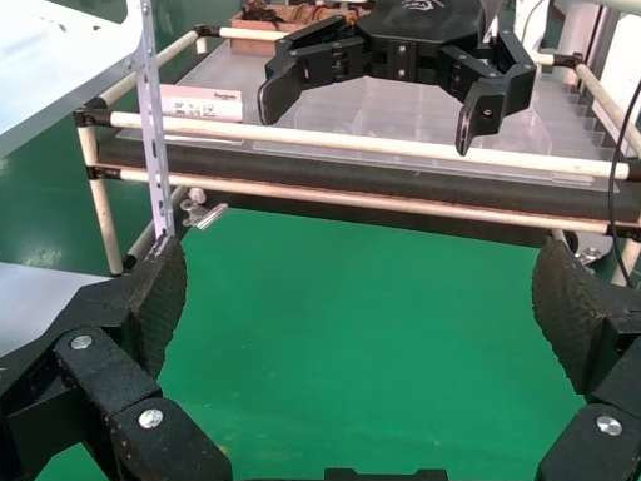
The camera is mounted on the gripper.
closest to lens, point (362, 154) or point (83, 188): point (362, 154)
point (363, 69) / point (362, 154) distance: 28 inches
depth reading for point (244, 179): 41 inches
